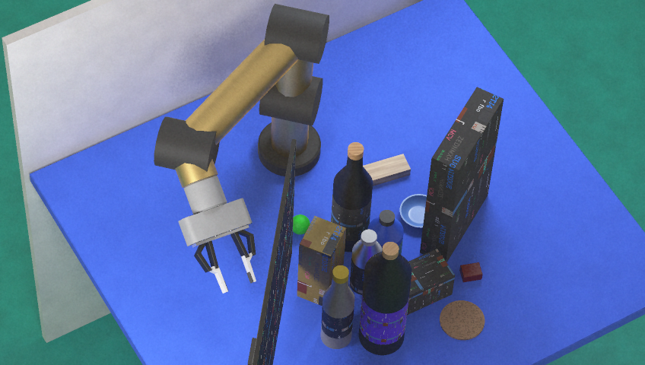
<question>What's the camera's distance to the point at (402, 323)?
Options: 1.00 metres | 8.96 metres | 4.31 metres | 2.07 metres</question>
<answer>4.31 metres</answer>
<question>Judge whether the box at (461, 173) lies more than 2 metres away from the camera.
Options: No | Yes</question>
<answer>Yes</answer>
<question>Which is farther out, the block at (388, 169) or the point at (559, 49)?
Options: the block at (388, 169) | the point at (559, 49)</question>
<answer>the point at (559, 49)</answer>
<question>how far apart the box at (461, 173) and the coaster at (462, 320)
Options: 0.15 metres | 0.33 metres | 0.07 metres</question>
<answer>0.33 metres</answer>
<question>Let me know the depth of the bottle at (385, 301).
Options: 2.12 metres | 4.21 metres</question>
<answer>4.21 metres</answer>
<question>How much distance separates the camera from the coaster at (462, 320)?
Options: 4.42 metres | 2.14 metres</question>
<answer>4.42 metres</answer>
